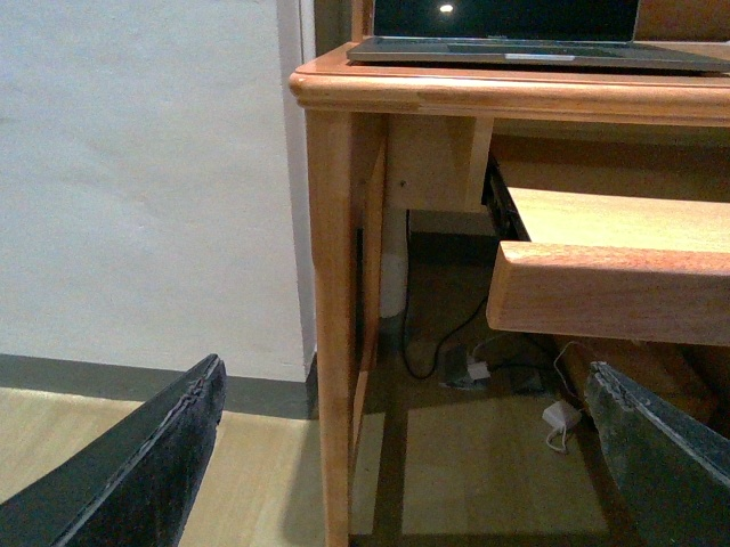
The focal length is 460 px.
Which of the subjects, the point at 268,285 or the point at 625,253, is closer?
the point at 625,253

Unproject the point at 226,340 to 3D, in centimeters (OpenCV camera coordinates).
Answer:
(-26.7, 11.7, 87.9)

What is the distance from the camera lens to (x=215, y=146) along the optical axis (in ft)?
2.220

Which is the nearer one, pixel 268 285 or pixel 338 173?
pixel 338 173

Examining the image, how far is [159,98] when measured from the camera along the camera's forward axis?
64.9 cm

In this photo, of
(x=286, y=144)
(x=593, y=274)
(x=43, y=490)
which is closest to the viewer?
(x=43, y=490)

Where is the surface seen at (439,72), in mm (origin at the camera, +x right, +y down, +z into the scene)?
(56, -155, 339)

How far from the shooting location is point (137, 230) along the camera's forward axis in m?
0.770

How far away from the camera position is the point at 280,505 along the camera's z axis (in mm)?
815

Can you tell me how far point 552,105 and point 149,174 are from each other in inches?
24.16

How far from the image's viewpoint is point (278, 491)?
2.748 feet

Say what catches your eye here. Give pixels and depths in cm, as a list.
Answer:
- desk leg (331, 342): 48.2 cm
- pulled-out wooden tray (616, 274): 22.8 cm
- white adapter (559, 416): 96.8 cm

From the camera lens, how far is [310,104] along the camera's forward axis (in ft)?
1.121

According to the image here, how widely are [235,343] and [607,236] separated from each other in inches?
28.86

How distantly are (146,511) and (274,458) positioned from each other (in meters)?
0.894

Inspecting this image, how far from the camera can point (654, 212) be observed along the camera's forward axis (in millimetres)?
325

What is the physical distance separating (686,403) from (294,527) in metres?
0.786

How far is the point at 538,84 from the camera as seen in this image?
12.52 inches
